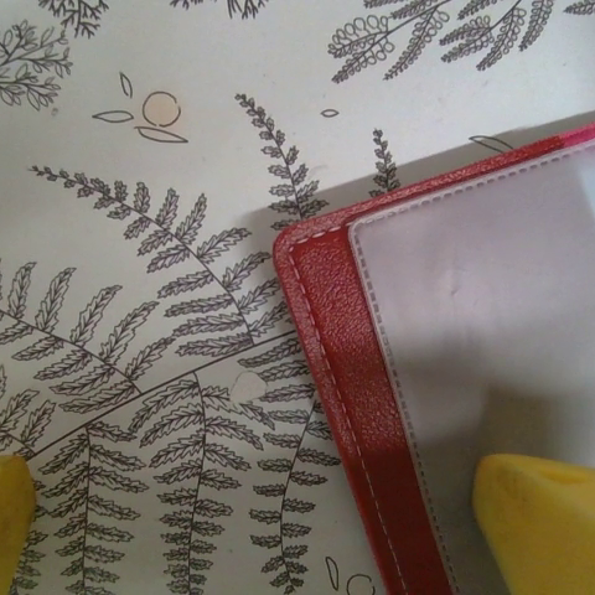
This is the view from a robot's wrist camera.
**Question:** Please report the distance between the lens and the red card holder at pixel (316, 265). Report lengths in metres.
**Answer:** ~0.094 m

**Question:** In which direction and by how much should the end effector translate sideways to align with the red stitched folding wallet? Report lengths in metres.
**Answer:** right 0.039 m

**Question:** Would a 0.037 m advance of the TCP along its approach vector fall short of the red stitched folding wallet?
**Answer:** no

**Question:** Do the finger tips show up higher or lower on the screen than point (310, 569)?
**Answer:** higher

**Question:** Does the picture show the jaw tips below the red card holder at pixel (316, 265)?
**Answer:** yes

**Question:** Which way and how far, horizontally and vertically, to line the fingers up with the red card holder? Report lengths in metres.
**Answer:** right 0.009 m, up 0.037 m

